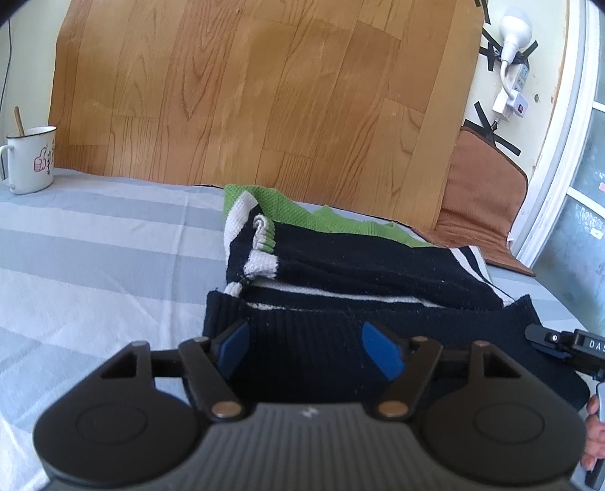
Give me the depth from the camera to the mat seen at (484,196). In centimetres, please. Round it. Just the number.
58
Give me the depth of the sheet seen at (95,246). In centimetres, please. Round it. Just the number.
21
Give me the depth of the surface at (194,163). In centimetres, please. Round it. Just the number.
41
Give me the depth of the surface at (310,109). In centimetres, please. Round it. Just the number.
42
